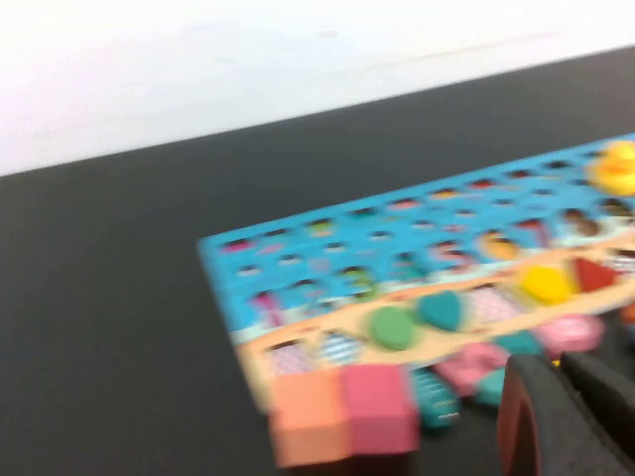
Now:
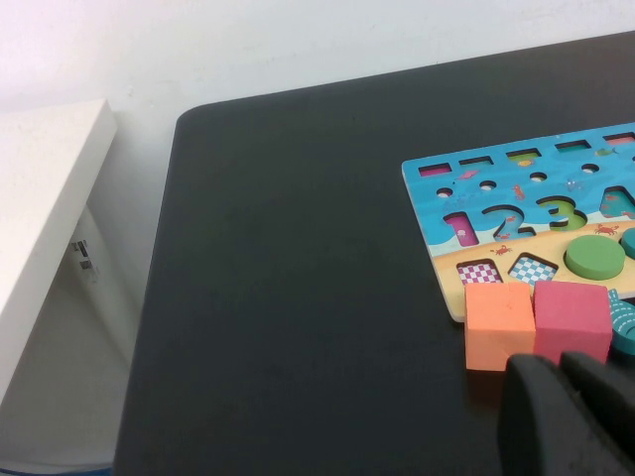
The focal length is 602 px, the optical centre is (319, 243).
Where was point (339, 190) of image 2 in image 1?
[137, 277]
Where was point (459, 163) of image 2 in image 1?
[260, 236]
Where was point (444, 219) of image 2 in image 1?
[251, 300]
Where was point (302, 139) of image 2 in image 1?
[92, 219]
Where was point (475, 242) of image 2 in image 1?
[283, 322]
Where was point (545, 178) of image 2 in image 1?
[342, 247]
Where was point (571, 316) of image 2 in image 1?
[375, 401]
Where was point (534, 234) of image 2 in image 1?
[337, 308]
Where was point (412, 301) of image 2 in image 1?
[222, 399]
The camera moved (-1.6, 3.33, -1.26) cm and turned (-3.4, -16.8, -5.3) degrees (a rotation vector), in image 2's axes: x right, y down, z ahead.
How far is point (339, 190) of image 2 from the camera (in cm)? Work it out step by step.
Same point in image 1: (137, 277)
Lens distortion: small
Without the rotation = (137, 277) rotated by (3.4, 16.8, 5.3) degrees = (318, 232)
Shift in y = 232 - 190 = 42 px
Pixels from centre = 232 - 243 = -11 px
Depth = (focal length · move down - pixels from centre · move ahead) / shift = (602 · 3.33 - (-11) · (-1.26)) / 42 = (2004.66 - 13.86) / 42 = 1990.8 / 42 = 47.4 cm
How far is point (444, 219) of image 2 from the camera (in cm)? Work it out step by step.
Same point in image 1: (251, 300)
Lens distortion: small
Without the rotation = (251, 300) rotated by (3.4, 16.8, 5.3) degrees = (425, 266)
Shift in y = 266 - 219 = 47 px
Pixels from centre = 266 - 243 = 23 px
Depth = (focal length · move down - pixels from centre · move ahead) / shift = (602 · 3.33 - 23 · (-1.26)) / 47 = (2004.66 - (-28.98)) / 47 = 2033.64 / 47 = 43.3 cm
